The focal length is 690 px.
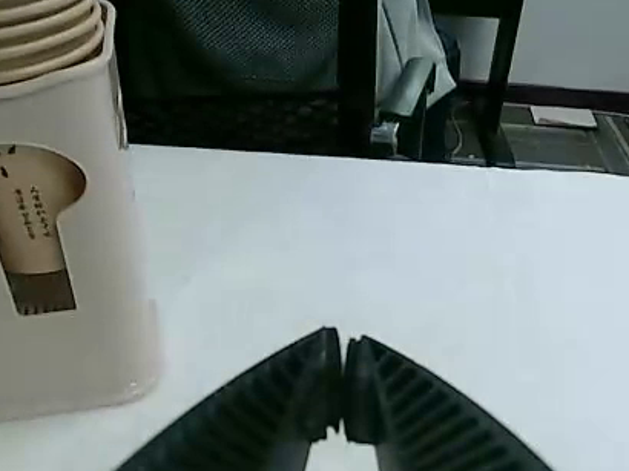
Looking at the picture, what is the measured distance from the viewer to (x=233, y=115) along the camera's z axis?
2.507 ft

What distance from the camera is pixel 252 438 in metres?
0.10

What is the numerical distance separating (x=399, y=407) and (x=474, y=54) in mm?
1888

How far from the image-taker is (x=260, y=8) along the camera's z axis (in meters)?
0.69

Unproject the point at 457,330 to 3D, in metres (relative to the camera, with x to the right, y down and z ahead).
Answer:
(0.075, 0.050, 0.354)

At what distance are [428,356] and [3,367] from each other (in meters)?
0.19

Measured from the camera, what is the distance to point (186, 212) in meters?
0.43

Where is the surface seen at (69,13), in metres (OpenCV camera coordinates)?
(-0.075, -0.069, 0.224)

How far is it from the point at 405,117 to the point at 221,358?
533 mm

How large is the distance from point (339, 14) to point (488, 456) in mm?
645

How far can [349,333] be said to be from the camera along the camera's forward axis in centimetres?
35.1

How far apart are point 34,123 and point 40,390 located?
0.13m

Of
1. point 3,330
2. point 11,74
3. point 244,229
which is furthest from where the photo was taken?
point 244,229

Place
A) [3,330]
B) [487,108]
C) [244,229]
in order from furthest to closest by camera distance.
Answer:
[487,108], [244,229], [3,330]

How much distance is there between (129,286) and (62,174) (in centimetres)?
5.9

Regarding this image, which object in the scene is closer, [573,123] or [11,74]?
[11,74]

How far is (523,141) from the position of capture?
1.81 m

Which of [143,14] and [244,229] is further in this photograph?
[143,14]

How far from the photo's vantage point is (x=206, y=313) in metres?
0.36

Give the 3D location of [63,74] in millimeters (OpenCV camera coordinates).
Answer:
(-77, -49, 223)

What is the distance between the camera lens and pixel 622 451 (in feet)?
0.97

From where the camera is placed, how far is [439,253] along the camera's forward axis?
0.40 meters

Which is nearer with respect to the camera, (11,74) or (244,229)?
(11,74)
